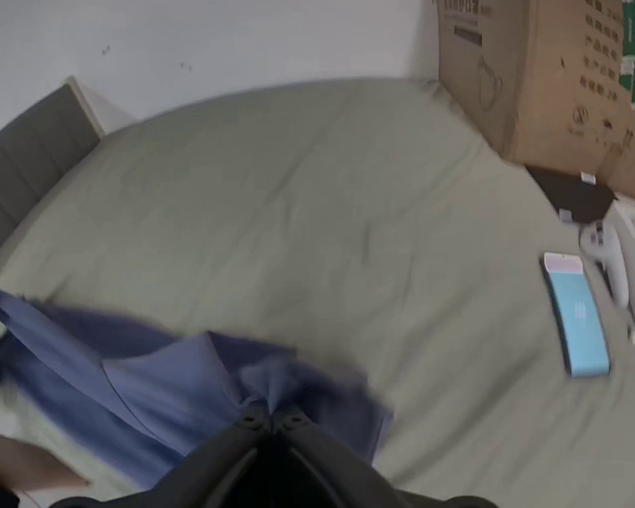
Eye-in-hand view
please estimate depth for the surface at (400, 108)
Roughly is fine.

670 millimetres

Find the depth of the surface at (225, 274). Roughly is fine.

340 millimetres

Which has the lower depth value, the surface at (103, 66) or the surface at (294, 263)?

The surface at (294, 263)

how much farther is the surface at (341, 124) compared to the surface at (345, 181)
Roughly is fine.

165 millimetres

What is the distance between the camera and the surface at (429, 121)? Roughly is fine.

602 millimetres

Straight-line distance, the surface at (225, 274) to the surface at (341, 124)? Roughly is fine.

454 millimetres

